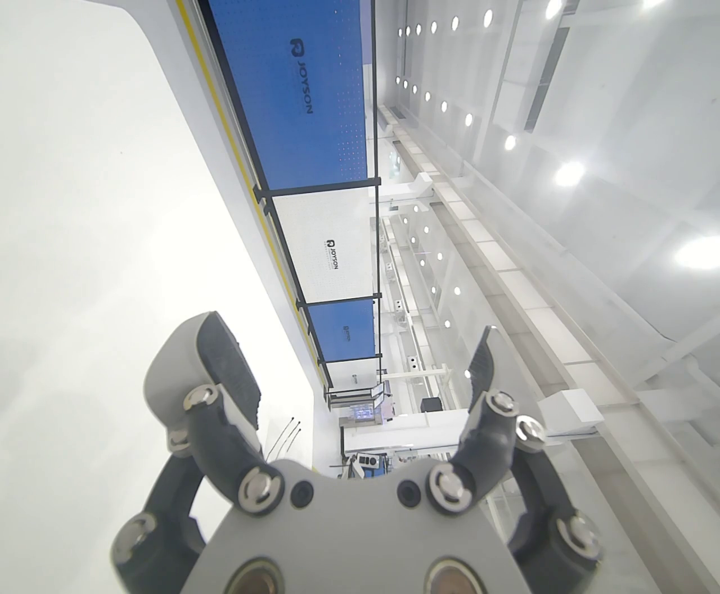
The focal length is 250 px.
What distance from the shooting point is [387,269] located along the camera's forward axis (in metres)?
5.646

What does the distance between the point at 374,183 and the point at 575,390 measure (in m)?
2.800

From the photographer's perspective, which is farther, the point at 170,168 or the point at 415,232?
the point at 415,232

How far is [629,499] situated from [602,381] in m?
1.032

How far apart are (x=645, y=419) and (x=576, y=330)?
958mm

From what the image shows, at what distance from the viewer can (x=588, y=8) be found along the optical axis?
2.267m

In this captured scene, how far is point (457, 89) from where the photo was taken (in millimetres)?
4228

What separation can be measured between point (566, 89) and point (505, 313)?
261.2cm

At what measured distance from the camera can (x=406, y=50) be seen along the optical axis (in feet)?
18.710

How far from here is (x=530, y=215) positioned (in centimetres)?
324.8

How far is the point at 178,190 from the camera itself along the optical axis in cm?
29.9

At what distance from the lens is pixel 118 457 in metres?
0.212

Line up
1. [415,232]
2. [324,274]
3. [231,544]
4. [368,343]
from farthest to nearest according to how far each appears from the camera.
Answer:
[415,232], [368,343], [324,274], [231,544]

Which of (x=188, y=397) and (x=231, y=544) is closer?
(x=231, y=544)

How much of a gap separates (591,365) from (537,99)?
3.069 metres

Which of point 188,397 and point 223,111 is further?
point 223,111

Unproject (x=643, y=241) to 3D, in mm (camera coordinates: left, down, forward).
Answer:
(-2523, -499, 2153)

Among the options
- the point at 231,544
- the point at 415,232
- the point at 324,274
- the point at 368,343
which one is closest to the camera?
the point at 231,544

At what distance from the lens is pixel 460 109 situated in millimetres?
4228

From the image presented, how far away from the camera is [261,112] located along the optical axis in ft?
4.421

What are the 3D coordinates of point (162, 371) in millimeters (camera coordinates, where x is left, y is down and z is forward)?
(58, 23, 78)

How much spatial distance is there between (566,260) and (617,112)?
1.387 metres

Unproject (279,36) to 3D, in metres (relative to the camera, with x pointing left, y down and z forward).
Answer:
(0.316, -1.184, 1.130)
